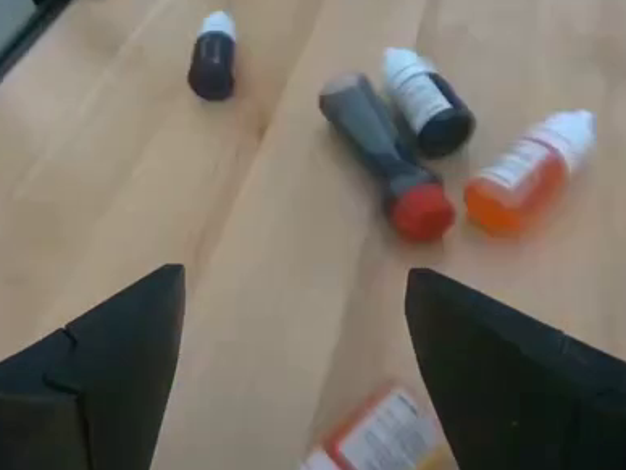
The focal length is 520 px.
**Question:** Switching this landscape shot to portrait by rotating it 90 degrees to the right, is the orange bottle seen at <526, 172> above or below the small dark bottle seen at <213, 58>?
**Answer:** below

**Question:** In a re-render with exponential distance fog, which would show weaker contrast, the orange bottle seen at <526, 172> or the small dark bottle seen at <213, 58>?
**Answer:** the small dark bottle

**Question:** A person stands in front of the camera, facing it. Which of their hands, left or right, is nearer to the orange bottle seen at <526, 172>?
**Answer:** left

**Question:** Laying a cloth over one half of the frame, left or right, which half leaves the small dark bottle seen at <213, 58> uncovered?
**Answer:** right

**Question:** Which fits the blank to make this true, closer to or farther from: 'the small dark bottle seen at <213, 58> is ___ the camera than the orange bottle seen at <526, 172>'?
**Answer:** farther from

**Question:** If this photo were rotated 180 degrees, which would then sit nearer the bottom edge, the orange bottle seen at <526, 172> or the small dark bottle seen at <213, 58>?
**Answer:** the small dark bottle

